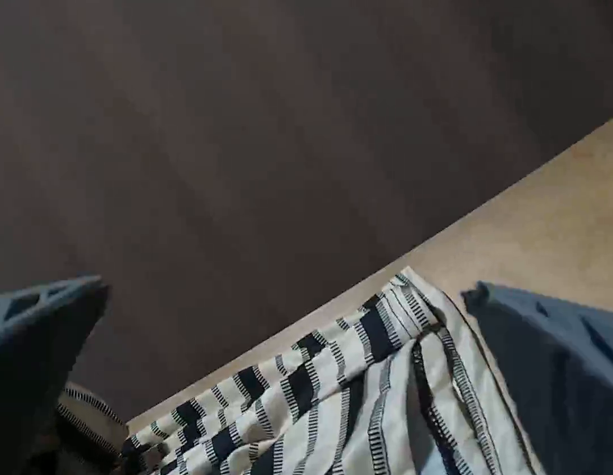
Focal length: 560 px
Tell me the distance from the camera to the spot at pixel x=193, y=368. Answer in millimeters. Tell me briefly.
I'd estimate 1085mm.
Which of the spot at pixel x=355, y=329 and the spot at pixel x=274, y=165 is at the greater distance from the camera? Tell me briefly.
The more distant is the spot at pixel x=274, y=165.
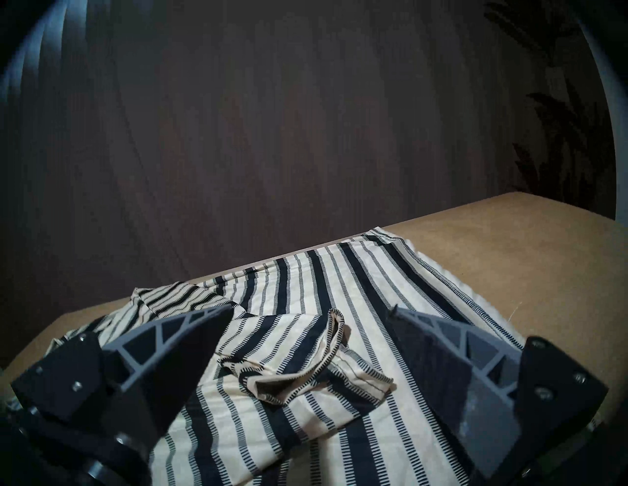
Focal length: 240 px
Tell me the distance from the camera to the spot at pixel x=118, y=113. Answer in millimeters. Tell me briefly.
I'd estimate 850mm.
Which of the spot at pixel x=131, y=409 and the spot at pixel x=246, y=416 is at the greater distance from the camera? Tell me briefly.
The more distant is the spot at pixel x=246, y=416.
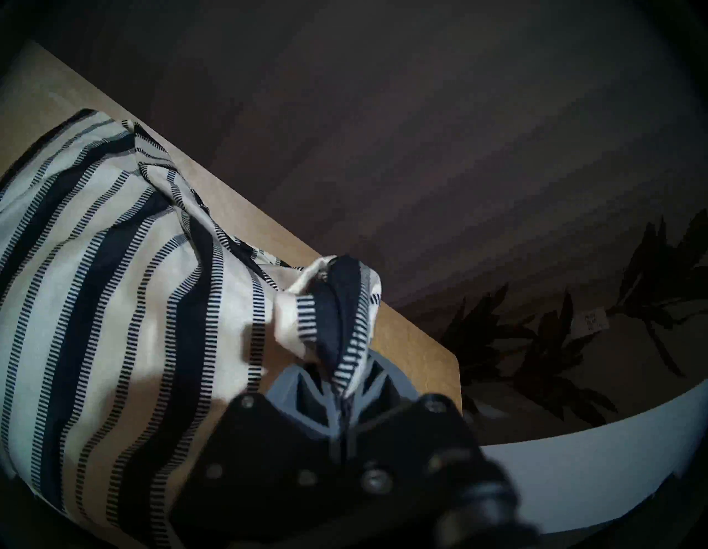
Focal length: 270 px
Tell me the distance from the camera to the spot at pixel x=374, y=179. Answer in millimeters. Tell me briefly.
I'd estimate 799mm.
Which of the spot at pixel x=415, y=380 and the spot at pixel x=548, y=233 is at the greater distance from the camera? Tell me briefly.
The more distant is the spot at pixel x=548, y=233.
